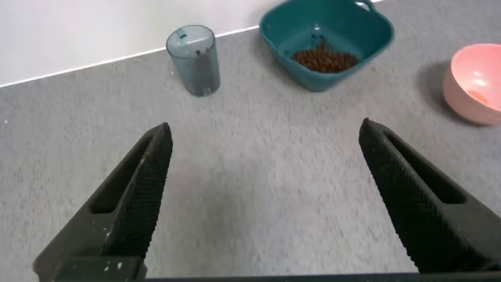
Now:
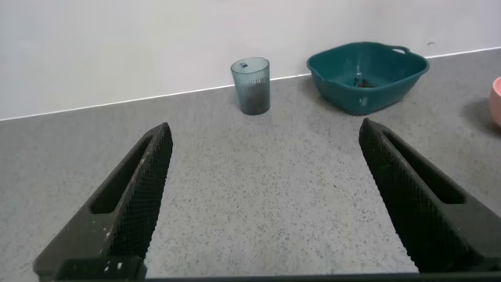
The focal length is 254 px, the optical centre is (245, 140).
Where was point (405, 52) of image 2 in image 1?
[369, 9]
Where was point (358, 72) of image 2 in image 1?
[317, 27]
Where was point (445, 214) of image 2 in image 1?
on the gripper
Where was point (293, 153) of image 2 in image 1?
[253, 152]
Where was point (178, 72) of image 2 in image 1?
[94, 38]
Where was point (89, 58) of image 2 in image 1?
out of view
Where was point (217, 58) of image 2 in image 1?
[143, 16]
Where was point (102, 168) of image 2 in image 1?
[31, 193]
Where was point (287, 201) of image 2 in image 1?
[254, 216]
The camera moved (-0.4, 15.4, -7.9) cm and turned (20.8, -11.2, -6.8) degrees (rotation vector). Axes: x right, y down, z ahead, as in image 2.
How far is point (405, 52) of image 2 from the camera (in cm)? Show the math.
Match in image 1: (369, 9)
Lens distortion: small
Corrected for the turn = (369, 9) rotated by (-20.8, 11.2, 6.8) degrees = (430, 120)
Parallax in y = 120 − 52 = 68 px
Pixels from centre = 120 − 140 = -20 px
Depth = (focal length × move down − pixels from centre × move ahead) / parallax = (254 × 15.4 − (-20) × (-7.9)) / 68 = (3911.6 − 158) / 68 = 3753.6 / 68 = 55.2 cm
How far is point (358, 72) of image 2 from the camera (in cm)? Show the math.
Match in image 1: (317, 27)
Lens distortion: small
Corrected for the turn = (317, 27) rotated by (-20.8, 11.2, 6.8) degrees = (374, 133)
Parallax in y = 133 − 72 = 61 px
Pixels from centre = 133 − 140 = -7 px
Depth = (focal length × move down − pixels from centre × move ahead) / parallax = (254 × 15.4 − (-7) × (-7.9)) / 61 = (3911.6 − 55.3) / 61 = 3856.3 / 61 = 63.2 cm
